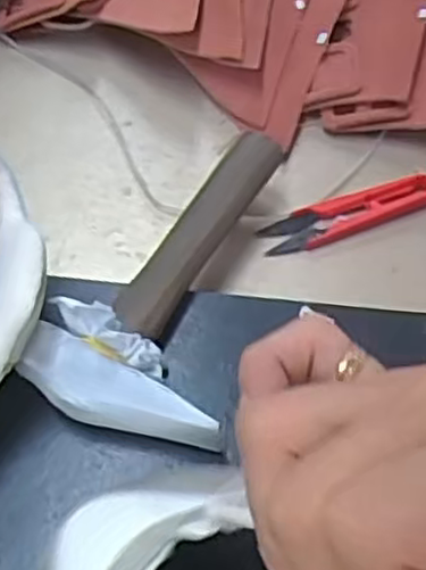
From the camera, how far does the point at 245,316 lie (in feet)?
1.280

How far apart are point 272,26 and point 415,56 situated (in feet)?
0.294

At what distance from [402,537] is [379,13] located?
1.422ft

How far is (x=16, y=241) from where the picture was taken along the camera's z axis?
1.136ft

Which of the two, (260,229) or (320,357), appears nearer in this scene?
(320,357)

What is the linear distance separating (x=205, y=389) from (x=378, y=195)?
0.521 feet

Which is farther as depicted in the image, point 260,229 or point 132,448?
point 260,229

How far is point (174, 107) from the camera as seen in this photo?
489 mm

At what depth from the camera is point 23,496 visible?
0.341 metres

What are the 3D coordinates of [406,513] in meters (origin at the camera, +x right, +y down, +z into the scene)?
(0.033, 0.039, 0.144)

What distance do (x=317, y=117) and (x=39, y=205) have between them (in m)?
0.175

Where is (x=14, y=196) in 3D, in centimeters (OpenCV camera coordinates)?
(-9.3, -4.1, 36.4)

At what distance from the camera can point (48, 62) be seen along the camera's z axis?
51.2 cm

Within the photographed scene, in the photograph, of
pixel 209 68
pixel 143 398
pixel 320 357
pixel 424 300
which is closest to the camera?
pixel 320 357

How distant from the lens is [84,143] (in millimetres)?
475

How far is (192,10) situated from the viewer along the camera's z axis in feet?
1.565

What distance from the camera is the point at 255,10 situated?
503 millimetres

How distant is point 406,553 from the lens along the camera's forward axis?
0.465 ft

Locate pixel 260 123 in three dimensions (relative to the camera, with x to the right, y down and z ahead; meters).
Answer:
(0.029, -0.098, 0.479)

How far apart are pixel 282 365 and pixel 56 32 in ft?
1.283

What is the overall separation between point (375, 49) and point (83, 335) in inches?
10.62

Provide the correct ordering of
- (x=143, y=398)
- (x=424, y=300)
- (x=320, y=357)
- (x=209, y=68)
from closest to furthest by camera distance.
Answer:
(x=320, y=357), (x=143, y=398), (x=424, y=300), (x=209, y=68)

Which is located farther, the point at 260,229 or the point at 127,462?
the point at 260,229
